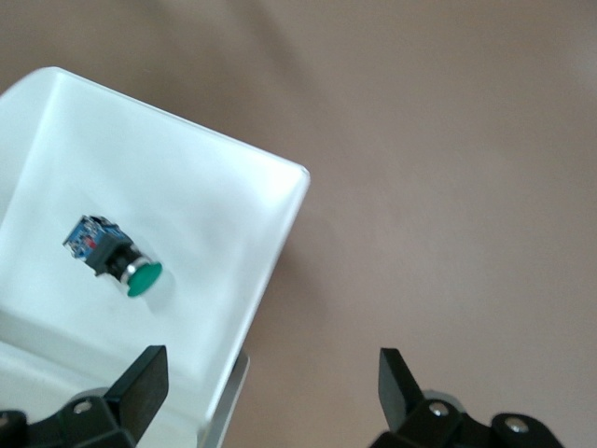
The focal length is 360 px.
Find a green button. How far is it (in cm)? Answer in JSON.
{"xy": [145, 275], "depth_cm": 31.3}
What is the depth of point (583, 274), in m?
0.40
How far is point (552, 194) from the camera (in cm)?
39.6
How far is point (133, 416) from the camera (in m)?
0.12
